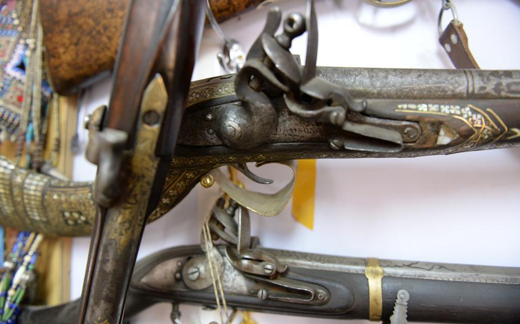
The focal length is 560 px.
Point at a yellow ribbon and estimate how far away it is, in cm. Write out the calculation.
Pixel: (304, 193)
Edge pixels: (303, 225), (306, 160)
Span in the image = √((306 − 303)² + (225 − 160)²) = 65 px
Real span ≈ 9.1 cm
Distance = focal length × real span / span in the image = 560 × 9.1 / 65 = 78.4 cm
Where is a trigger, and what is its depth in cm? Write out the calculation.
Pixel: (251, 174)
Edge pixels: (231, 164), (270, 183)
Span in the image = √((270 − 231)² + (183 − 164)²) = 43 px
Real span ≈ 5.2 cm
Distance = focal length × real span / span in the image = 560 × 5.2 / 43 = 67.7 cm
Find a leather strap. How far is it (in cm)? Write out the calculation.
Pixel: (458, 45)
Edge pixels: (448, 24), (467, 68)
Span in the image = √((467 − 448)² + (68 − 24)²) = 48 px
Real span ≈ 6.0 cm
Distance = focal length × real span / span in the image = 560 × 6.0 / 48 = 70.0 cm
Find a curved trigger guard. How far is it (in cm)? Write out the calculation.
Pixel: (258, 197)
Edge pixels: (207, 173), (291, 195)
Span in the image = √((291 − 207)² + (195 − 173)²) = 87 px
Real span ≈ 10.6 cm
Distance = focal length × real span / span in the image = 560 × 10.6 / 87 = 68.2 cm
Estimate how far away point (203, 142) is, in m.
0.623
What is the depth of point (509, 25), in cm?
71.0
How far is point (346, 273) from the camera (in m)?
0.695
